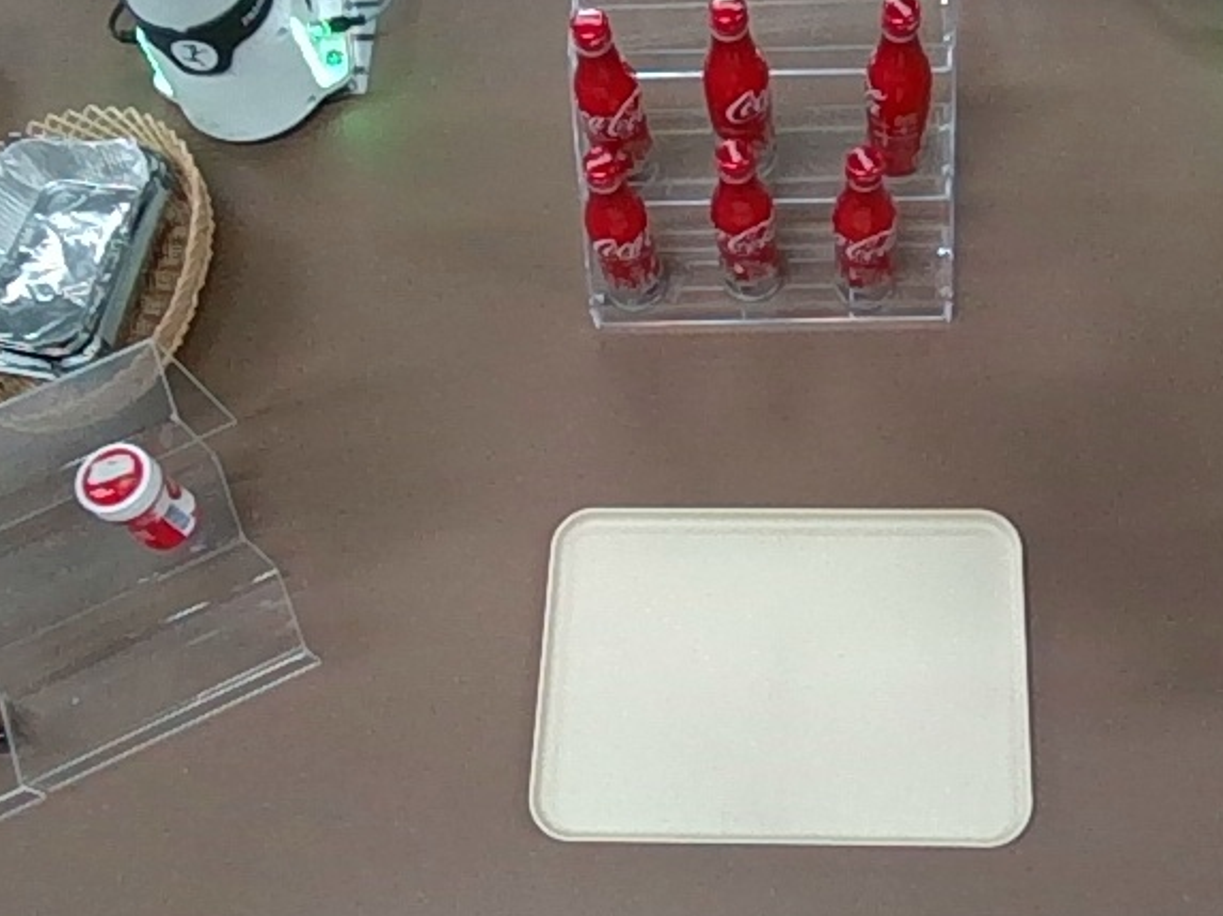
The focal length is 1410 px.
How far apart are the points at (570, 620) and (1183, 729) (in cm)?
47.4
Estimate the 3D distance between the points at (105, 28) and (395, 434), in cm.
53.6
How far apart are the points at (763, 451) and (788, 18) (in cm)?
43.1
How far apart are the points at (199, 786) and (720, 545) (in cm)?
43.5
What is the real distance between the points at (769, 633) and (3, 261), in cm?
72.3
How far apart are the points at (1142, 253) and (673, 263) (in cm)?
40.4
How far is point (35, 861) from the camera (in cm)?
105.0
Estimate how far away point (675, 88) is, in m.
1.276
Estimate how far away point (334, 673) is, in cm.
110.0
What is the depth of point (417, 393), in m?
1.189
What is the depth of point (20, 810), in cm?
106.7
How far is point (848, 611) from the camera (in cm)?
109.2
